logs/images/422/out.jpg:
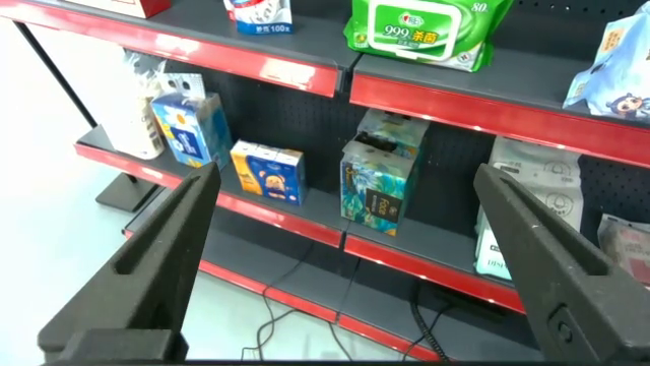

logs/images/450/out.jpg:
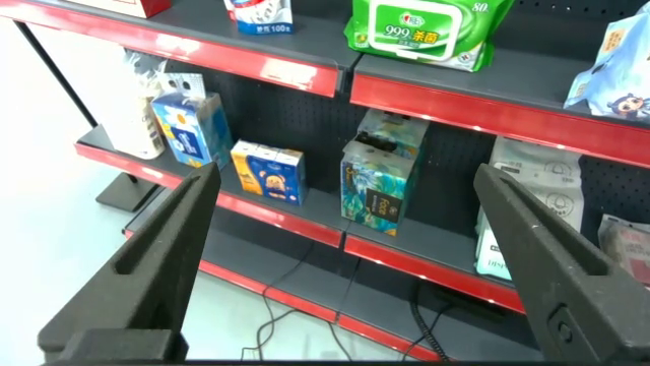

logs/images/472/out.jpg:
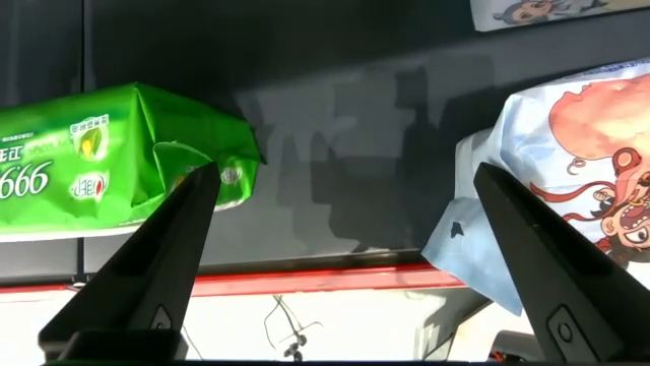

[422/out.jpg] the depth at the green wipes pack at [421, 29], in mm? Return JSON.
{"answer_mm": 420}
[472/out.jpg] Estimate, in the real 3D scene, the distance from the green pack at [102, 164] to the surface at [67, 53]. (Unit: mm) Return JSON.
{"answer_mm": 235}
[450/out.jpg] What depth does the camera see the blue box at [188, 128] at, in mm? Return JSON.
{"answer_mm": 754}
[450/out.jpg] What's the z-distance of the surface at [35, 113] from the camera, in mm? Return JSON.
{"answer_mm": 1684}
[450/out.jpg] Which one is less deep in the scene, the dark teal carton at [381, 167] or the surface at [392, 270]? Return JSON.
{"answer": "dark teal carton at [381, 167]"}
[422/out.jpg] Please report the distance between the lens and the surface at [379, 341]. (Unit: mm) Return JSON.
{"answer_mm": 961}
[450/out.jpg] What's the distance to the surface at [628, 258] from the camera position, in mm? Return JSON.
{"answer_mm": 654}
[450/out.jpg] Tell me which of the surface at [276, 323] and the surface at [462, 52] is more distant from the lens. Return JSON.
{"answer": "surface at [276, 323]"}
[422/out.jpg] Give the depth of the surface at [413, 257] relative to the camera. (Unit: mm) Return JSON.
{"answer_mm": 694}
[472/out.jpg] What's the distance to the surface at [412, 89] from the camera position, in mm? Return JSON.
{"answer_mm": 224}
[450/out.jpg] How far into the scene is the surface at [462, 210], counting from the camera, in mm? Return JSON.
{"answer_mm": 776}
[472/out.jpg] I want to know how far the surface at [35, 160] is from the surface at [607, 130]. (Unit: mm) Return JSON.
{"answer_mm": 245}
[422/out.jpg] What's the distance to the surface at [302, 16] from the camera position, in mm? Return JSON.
{"answer_mm": 574}
